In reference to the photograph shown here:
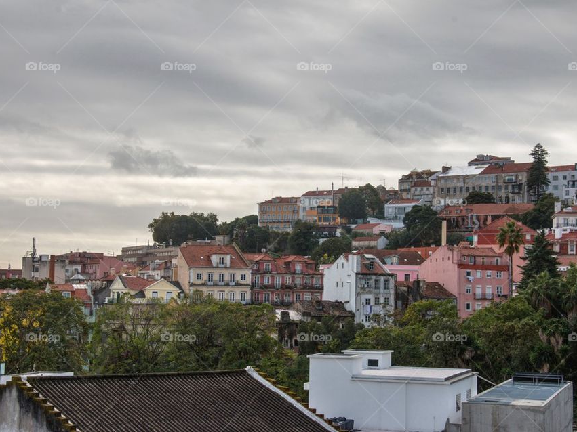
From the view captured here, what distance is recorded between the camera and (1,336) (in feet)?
203

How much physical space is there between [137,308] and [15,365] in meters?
13.0

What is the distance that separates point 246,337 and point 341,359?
998 inches

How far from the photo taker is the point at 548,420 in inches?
1471

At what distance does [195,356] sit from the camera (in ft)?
203

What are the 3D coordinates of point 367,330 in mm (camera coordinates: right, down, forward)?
(6181, 8955, 78429)

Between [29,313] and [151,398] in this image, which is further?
[29,313]

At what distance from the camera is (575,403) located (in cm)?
6378

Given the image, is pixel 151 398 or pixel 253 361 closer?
pixel 151 398

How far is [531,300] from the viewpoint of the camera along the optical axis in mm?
75466

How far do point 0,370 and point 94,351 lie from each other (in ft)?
68.8

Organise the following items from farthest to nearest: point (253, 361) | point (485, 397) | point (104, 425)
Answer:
point (253, 361) > point (485, 397) > point (104, 425)

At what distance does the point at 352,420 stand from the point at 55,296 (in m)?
32.7

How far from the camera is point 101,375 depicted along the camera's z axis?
2924cm

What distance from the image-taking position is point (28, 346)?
60.8 meters

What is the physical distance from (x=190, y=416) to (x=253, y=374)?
551 cm

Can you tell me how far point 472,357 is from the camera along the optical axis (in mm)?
65730

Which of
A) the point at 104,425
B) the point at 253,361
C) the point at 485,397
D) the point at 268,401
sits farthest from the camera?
the point at 253,361

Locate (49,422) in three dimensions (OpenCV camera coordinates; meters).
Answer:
(-6.10, 5.28, 25.75)

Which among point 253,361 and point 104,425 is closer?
point 104,425

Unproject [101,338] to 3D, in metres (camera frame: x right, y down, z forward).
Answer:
(-12.03, 7.91, 64.90)

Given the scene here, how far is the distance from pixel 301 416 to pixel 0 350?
31677 mm

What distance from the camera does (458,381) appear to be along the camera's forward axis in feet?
128
